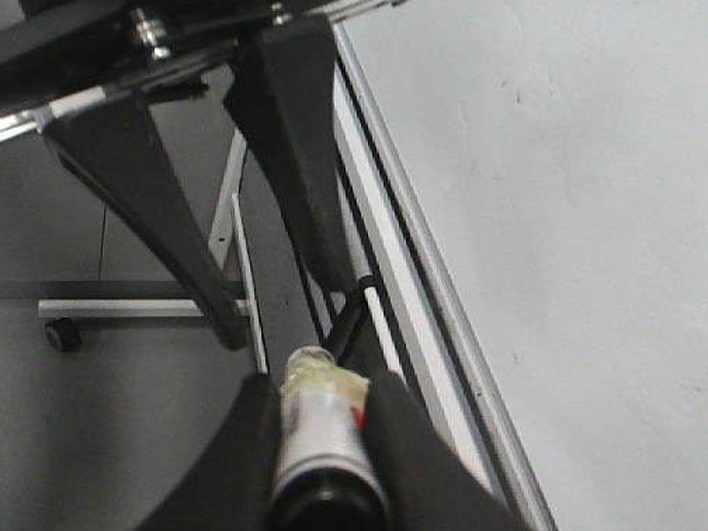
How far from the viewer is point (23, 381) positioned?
3.734 ft

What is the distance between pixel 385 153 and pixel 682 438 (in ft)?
1.006

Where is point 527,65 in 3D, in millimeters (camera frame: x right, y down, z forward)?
(93, -108, 371)

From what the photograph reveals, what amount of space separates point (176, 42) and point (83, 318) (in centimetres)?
115.4

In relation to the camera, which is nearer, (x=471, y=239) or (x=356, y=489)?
(x=356, y=489)

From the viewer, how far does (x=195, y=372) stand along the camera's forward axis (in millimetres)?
1233

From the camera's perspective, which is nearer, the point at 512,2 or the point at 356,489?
the point at 356,489

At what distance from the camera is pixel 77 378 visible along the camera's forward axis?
3.835 ft

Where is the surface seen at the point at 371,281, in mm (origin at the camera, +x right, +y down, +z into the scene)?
(14, 13, 562)

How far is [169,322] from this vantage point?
128.6 cm

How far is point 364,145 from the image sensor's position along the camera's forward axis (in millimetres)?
590

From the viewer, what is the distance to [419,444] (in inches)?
3.47

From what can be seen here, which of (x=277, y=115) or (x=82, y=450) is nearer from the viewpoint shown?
(x=277, y=115)

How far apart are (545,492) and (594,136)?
178mm

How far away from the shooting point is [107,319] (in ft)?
4.088

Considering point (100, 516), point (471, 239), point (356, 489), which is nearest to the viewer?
point (356, 489)

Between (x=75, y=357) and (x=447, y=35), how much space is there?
38.20 inches

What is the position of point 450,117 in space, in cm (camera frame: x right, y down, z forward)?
(6.3, -9.7, 44.7)

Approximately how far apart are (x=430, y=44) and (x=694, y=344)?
281 millimetres

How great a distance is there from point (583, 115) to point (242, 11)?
20.6cm

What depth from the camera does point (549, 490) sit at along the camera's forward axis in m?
0.355

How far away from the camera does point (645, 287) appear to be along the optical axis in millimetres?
297

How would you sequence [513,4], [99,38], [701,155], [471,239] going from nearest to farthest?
[99,38], [701,155], [513,4], [471,239]
